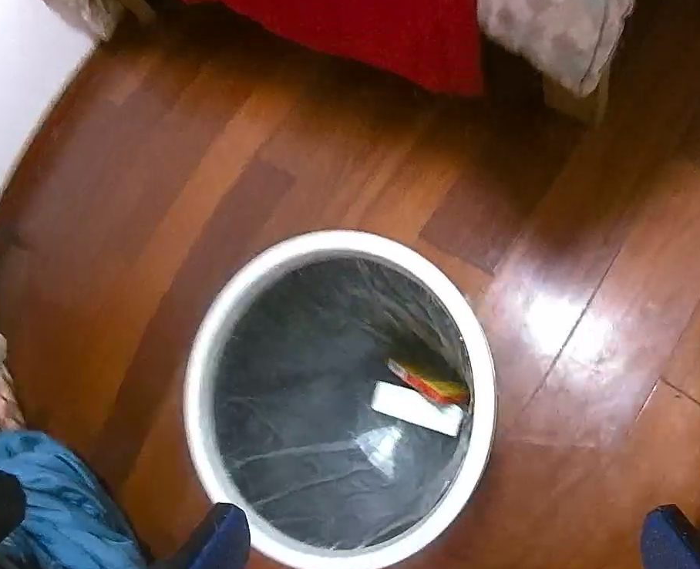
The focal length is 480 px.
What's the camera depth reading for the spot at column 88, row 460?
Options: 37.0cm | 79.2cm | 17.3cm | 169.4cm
79.2cm
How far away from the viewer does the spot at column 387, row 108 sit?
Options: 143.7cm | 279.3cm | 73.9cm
73.9cm
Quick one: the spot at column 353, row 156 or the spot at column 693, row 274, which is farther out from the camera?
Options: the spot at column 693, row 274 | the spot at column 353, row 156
the spot at column 353, row 156
